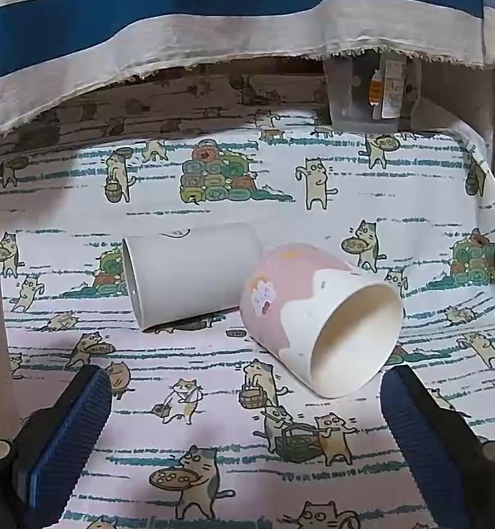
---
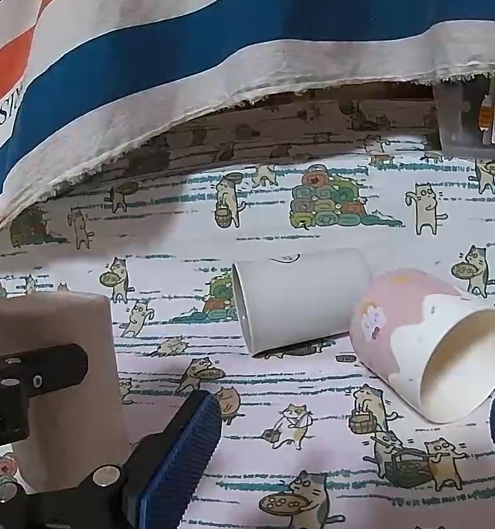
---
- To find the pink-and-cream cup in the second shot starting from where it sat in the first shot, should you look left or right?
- right
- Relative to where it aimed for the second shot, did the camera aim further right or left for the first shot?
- right
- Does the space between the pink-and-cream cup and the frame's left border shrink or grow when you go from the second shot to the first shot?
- shrink
